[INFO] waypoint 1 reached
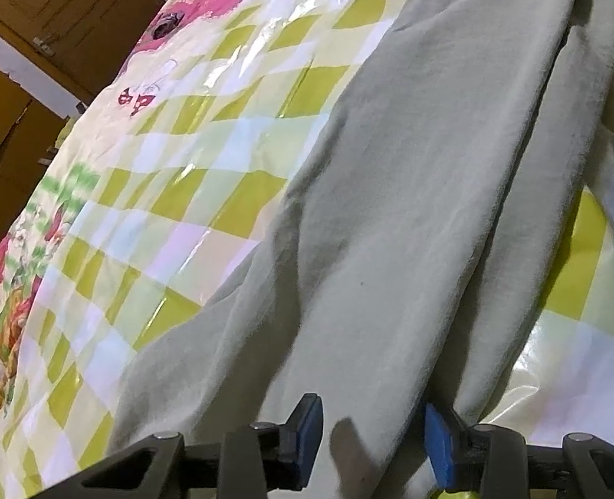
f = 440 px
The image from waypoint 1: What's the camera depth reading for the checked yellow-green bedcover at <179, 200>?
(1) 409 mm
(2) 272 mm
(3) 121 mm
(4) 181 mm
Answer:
1
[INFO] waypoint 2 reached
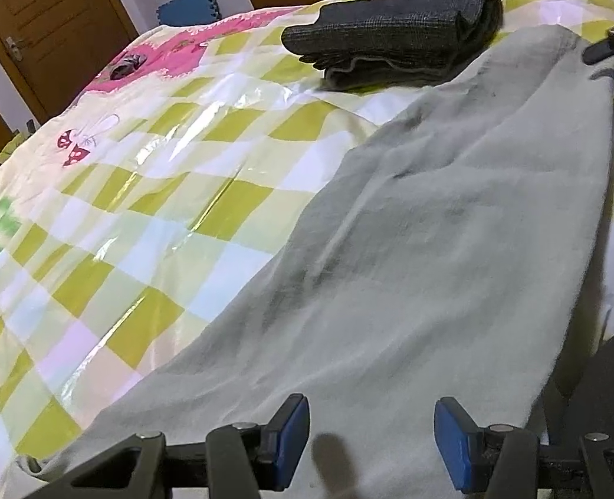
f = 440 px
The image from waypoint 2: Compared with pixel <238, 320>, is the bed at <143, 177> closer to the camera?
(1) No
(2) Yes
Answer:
1
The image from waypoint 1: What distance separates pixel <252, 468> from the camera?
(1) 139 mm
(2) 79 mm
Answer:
2
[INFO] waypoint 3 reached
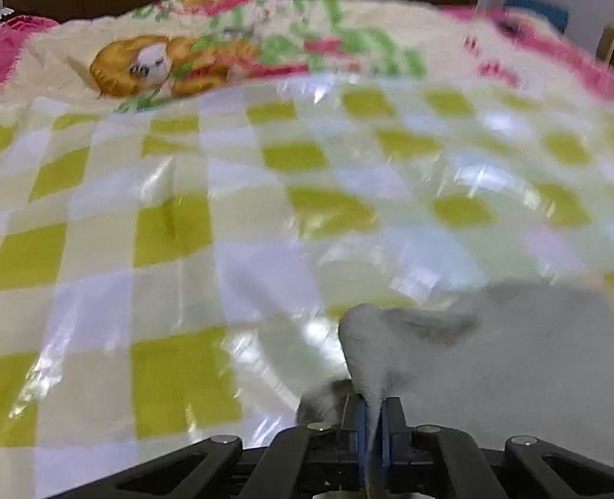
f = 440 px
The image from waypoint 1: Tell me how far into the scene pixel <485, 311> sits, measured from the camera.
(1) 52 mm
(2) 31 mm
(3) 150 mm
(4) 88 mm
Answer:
3
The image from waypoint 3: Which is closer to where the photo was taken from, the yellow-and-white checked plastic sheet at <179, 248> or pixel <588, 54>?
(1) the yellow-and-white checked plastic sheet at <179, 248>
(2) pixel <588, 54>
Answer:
1
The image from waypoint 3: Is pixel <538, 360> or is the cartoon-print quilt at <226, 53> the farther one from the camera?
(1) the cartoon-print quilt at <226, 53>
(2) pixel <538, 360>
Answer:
1
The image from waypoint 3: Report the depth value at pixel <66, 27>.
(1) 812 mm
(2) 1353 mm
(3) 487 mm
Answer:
1
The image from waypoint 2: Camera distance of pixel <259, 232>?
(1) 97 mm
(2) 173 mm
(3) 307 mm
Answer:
3
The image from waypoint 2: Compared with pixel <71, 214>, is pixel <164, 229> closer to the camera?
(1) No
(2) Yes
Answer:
2
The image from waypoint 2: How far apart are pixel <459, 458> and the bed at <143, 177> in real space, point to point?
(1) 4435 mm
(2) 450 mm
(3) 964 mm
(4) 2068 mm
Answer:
2
